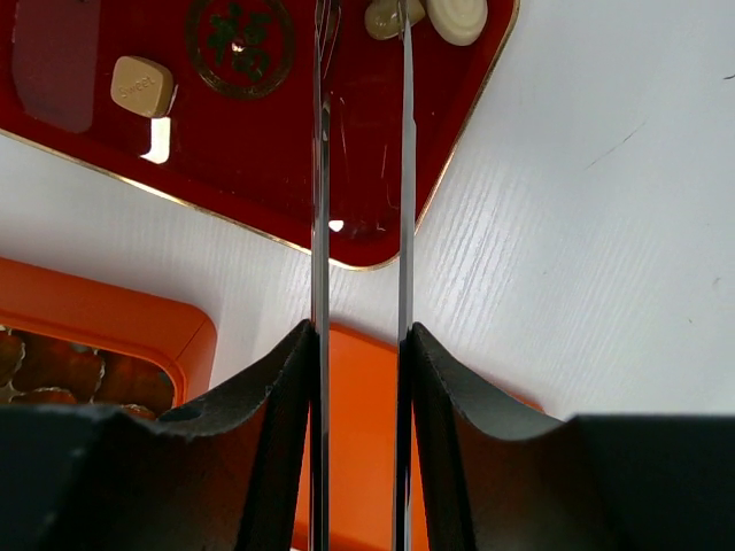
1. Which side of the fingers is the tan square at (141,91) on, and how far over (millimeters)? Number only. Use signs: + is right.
-110
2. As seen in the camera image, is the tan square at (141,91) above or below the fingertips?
above
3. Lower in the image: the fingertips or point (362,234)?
the fingertips
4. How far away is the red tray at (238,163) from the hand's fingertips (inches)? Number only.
6
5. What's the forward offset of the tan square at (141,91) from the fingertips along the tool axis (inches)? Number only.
5
